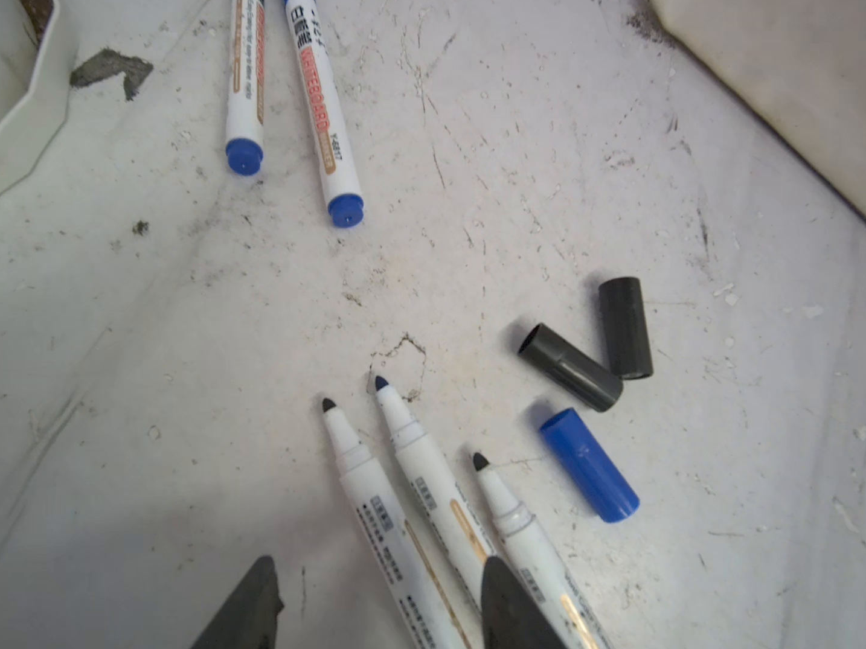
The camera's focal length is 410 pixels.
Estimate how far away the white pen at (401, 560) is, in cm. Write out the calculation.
Actual span: about 1.3 cm
Endpoints: (382, 570), (422, 551)
Apparent span = sqrt((422 - 382)^2 + (570 - 551)^2) = 44 px
Depth = focal length * actual span / apparent span = 410 * 1.3 / 44 = 12.1 cm
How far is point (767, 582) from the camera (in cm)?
13.6
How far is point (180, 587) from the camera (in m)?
0.122
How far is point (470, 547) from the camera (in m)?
0.120
